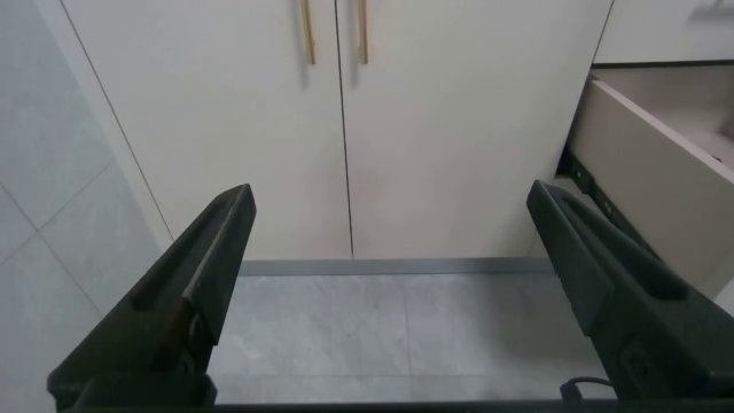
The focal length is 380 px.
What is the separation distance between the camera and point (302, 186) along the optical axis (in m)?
0.747

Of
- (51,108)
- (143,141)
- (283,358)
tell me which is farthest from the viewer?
(283,358)

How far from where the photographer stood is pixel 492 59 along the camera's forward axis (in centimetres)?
58.6

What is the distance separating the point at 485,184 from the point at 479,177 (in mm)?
23

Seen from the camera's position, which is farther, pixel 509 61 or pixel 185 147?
pixel 185 147

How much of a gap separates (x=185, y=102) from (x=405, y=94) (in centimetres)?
37.7

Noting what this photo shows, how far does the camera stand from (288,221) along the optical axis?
808mm

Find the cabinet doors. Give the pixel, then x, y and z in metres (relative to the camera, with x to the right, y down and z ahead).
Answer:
[343,115], at (-0.038, -0.165, 0.648)

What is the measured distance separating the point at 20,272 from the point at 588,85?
93.1 cm

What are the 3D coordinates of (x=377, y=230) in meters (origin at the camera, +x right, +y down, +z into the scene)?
(0.029, 0.044, 0.823)

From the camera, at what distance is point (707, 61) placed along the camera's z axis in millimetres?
598

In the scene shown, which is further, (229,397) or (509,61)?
(229,397)

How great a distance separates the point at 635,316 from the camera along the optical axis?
0.249 ft

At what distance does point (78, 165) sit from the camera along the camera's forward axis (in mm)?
615

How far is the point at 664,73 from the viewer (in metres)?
0.645

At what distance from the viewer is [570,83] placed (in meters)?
0.610

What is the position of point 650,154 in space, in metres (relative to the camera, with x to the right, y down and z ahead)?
(0.393, -0.076, 0.500)

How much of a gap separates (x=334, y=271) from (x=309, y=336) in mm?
185
